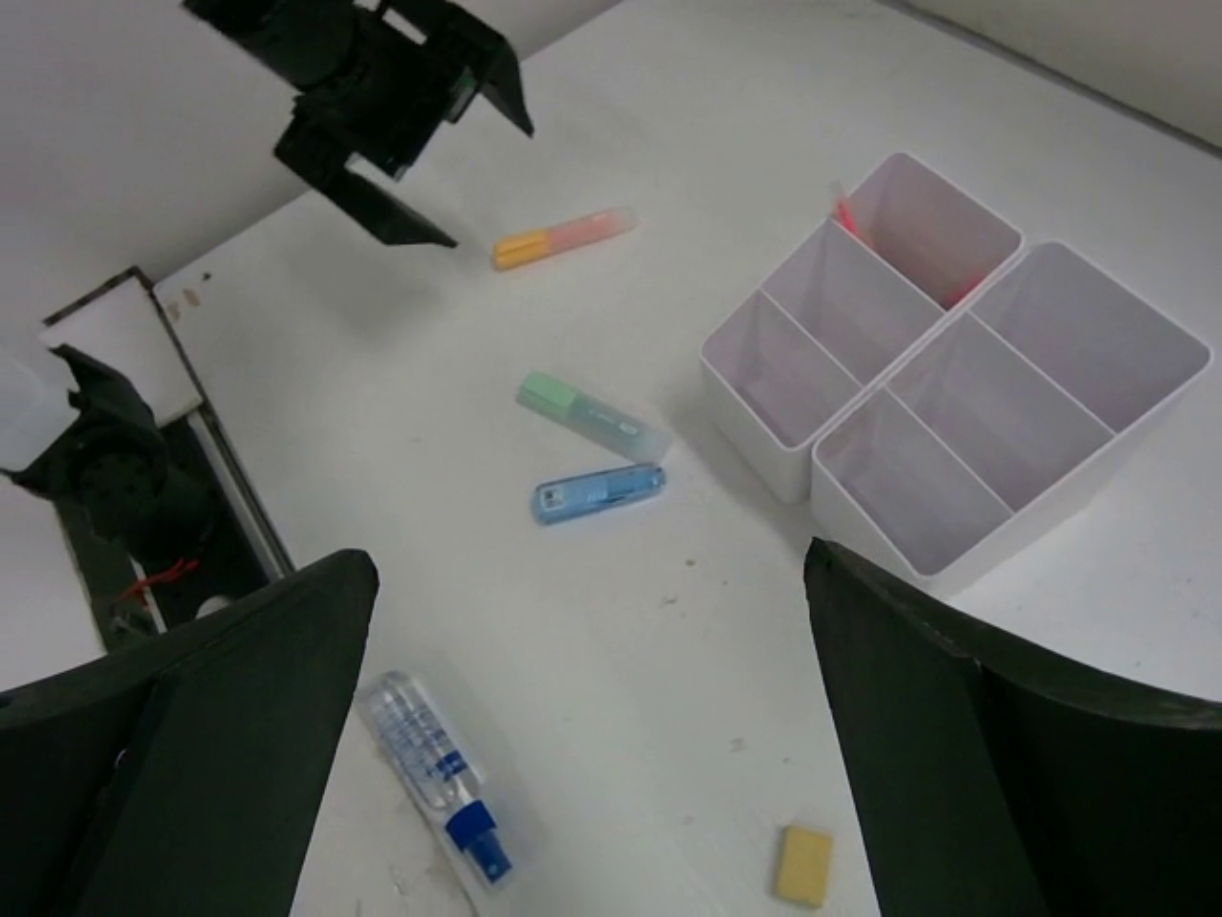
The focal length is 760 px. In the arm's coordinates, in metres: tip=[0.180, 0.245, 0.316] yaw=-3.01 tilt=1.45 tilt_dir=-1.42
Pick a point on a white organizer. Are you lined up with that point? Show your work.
White organizer: at (930, 383)
Spot straight below the gripper: (705, 802)
Offset right in the picture ≈ 0.146 m
Offset up in the picture ≈ 0.198 m
Picture right, in the arm's axes = (cos(yaw), sin(yaw)) = (cos(-3.01), sin(-3.01)) = (-0.991, -0.131)
Picture up, in the arm's axes = (-sin(yaw), cos(yaw)) = (0.131, -0.991)
Move = offset right × picture right + offset up × picture up = 0.146 × (-0.991, -0.131) + 0.198 × (0.131, -0.991) = (-0.119, -0.215) m
Goal = tip + move = (0.180, 0.245) + (-0.119, -0.215) = (0.061, 0.030) m
Distance to move = √((-0.119)² + (-0.215)²) = 0.246 m
Lined up (within 0.02 m)? 0.246 ≥ 0.02, so no
